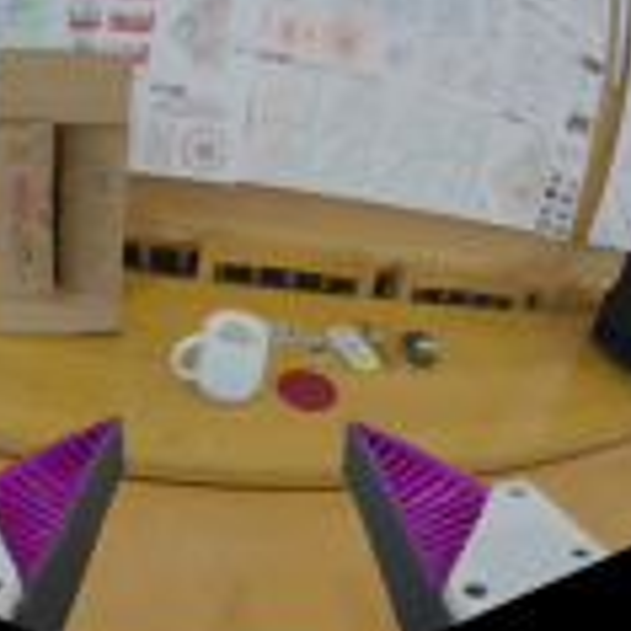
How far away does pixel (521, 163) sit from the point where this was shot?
Approximately 919 mm.

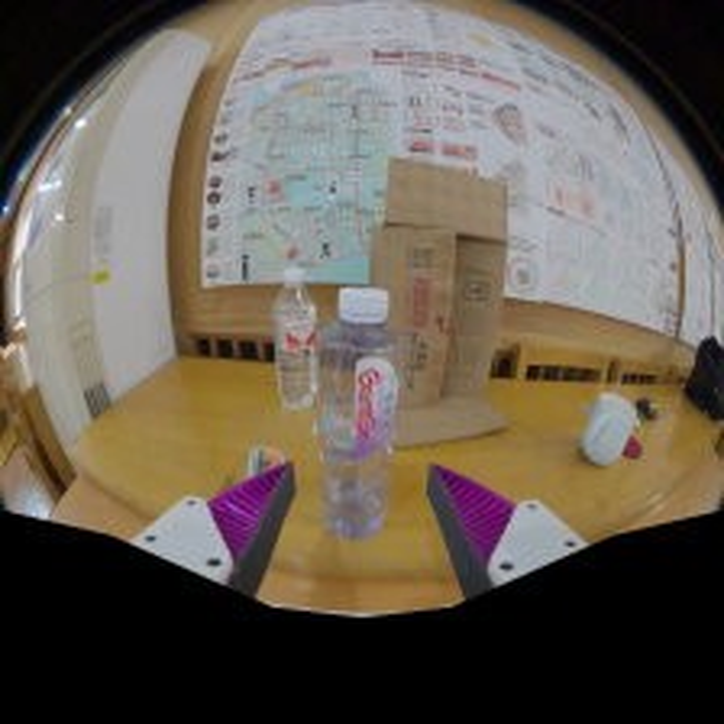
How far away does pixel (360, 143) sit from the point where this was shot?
Approximately 490 mm.

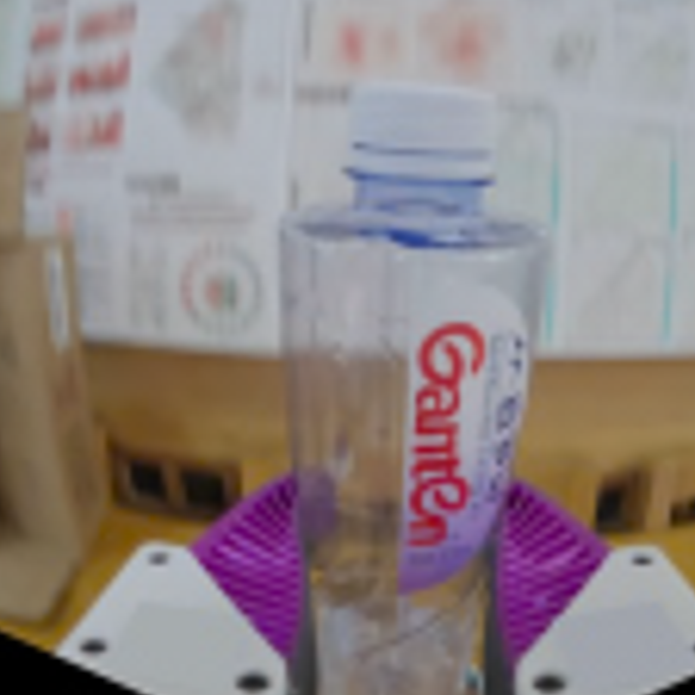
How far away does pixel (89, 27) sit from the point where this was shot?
Approximately 469 mm.

